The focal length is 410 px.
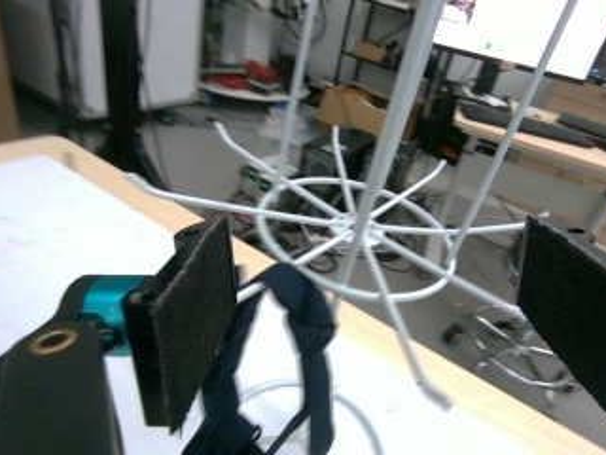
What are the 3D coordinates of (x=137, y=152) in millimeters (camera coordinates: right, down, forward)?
(-575, -261, 1478)

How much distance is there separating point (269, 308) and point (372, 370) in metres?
0.120

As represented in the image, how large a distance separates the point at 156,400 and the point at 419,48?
0.151 m

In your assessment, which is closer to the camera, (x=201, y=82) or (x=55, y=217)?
(x=55, y=217)

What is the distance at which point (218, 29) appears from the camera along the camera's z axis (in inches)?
115.56

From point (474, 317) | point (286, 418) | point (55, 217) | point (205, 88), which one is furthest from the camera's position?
point (205, 88)

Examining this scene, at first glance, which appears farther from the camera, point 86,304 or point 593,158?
point 593,158

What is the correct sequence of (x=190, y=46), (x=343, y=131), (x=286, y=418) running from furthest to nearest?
(x=190, y=46) > (x=343, y=131) > (x=286, y=418)

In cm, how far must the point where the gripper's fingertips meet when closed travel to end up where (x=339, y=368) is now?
29.3

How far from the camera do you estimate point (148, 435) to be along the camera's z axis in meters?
0.304

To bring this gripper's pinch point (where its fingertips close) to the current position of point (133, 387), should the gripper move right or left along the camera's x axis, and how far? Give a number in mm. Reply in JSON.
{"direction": "left", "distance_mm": 150}

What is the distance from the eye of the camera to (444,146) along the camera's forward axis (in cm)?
262.1

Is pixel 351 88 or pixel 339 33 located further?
pixel 339 33

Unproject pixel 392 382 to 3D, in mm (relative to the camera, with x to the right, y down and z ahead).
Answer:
(84, 143, 375)

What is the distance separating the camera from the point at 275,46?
321.0 cm

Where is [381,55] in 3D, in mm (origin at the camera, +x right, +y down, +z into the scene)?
(548, -1182, 2798)

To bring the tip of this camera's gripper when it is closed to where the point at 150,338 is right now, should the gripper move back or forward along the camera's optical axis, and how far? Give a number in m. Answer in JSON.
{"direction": "back", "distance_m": 0.045}

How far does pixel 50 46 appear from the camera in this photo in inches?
75.45

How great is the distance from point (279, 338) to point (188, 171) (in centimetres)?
181.1

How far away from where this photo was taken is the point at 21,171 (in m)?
0.567

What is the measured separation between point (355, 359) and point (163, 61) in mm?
2383

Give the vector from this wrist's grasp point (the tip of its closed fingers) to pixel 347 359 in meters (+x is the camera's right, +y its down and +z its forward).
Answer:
(0.026, 0.117, 0.278)

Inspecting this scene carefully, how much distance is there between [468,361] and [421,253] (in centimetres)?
53.0

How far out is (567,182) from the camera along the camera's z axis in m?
1.561

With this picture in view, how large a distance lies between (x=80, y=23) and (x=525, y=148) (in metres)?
1.768

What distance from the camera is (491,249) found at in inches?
74.03

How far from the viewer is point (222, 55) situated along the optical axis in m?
3.014
